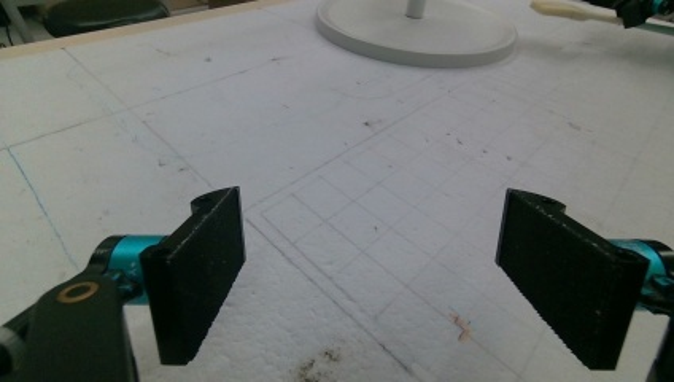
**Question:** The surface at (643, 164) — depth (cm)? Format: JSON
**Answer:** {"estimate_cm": 21.1}

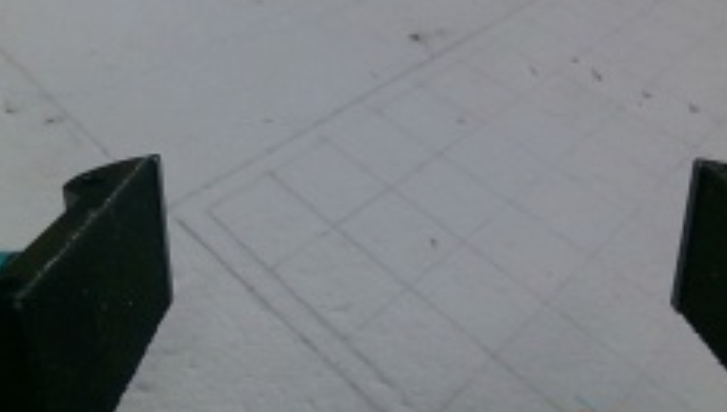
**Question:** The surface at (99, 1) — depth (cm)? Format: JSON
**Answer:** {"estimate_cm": 22.3}

